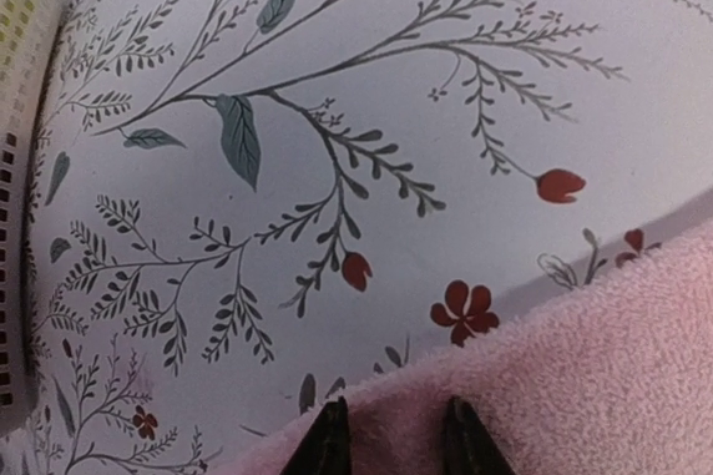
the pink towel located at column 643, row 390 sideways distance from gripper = Right 5.7 centimeters.
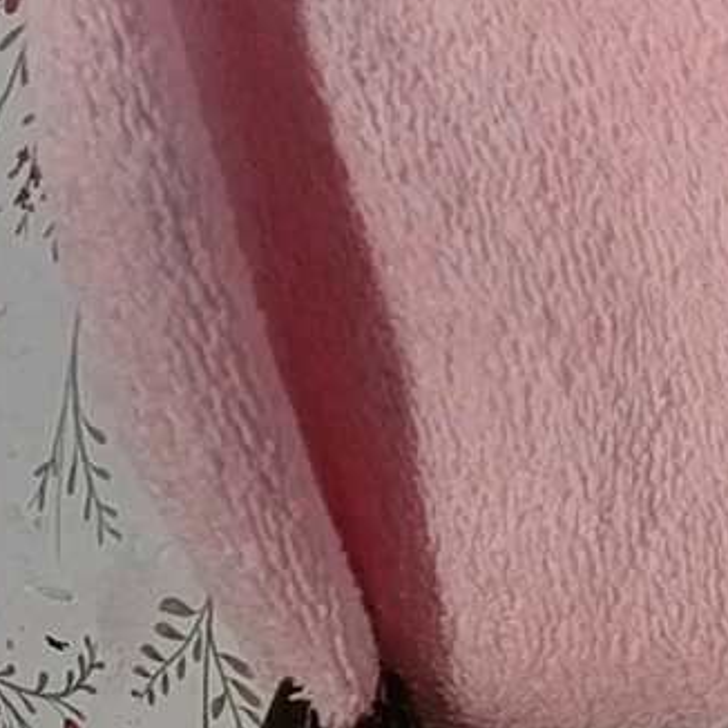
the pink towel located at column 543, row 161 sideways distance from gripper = Right 2.5 centimeters.
